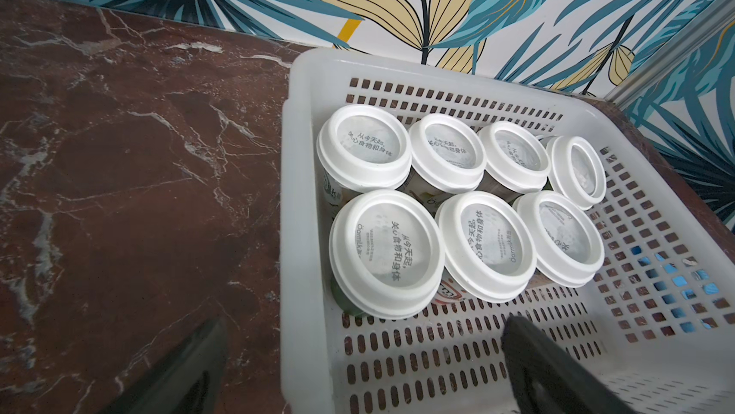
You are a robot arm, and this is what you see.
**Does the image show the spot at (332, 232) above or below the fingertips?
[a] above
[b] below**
[a] above

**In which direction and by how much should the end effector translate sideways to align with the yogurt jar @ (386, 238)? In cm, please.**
1.4 centimeters to the right

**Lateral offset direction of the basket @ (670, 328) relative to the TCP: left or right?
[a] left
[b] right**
[b] right

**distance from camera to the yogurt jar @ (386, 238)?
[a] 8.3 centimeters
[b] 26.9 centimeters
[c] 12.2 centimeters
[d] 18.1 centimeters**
[d] 18.1 centimeters

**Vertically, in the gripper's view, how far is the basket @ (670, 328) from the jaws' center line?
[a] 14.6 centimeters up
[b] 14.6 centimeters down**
[b] 14.6 centimeters down

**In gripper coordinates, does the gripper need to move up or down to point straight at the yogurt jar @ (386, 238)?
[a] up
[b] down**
[b] down

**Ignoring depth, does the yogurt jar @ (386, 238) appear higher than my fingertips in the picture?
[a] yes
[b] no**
[a] yes

